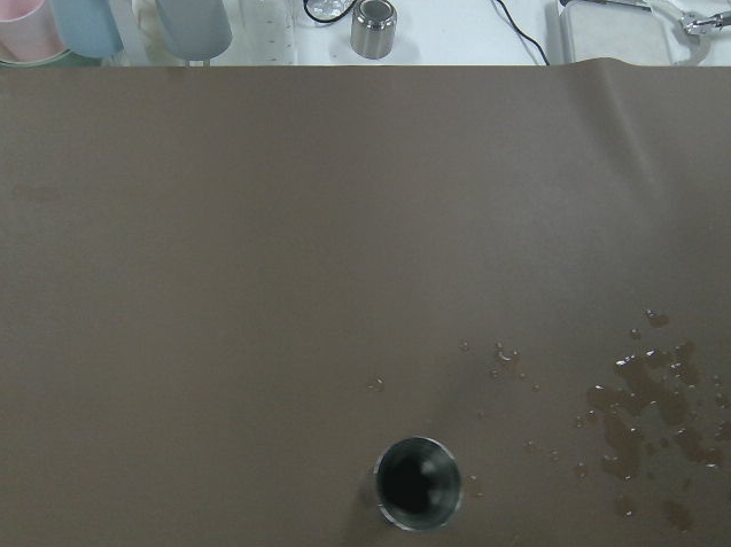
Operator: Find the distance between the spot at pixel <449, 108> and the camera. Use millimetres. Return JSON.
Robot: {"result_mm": 541}
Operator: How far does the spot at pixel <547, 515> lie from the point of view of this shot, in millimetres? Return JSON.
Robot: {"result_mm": 387}
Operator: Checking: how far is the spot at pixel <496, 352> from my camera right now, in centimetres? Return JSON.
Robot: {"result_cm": 43.6}
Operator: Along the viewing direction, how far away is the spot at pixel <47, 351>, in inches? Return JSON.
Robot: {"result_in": 15.9}
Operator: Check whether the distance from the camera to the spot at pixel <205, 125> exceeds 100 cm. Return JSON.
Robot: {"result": false}
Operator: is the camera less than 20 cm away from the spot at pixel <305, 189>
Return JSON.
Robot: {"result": false}
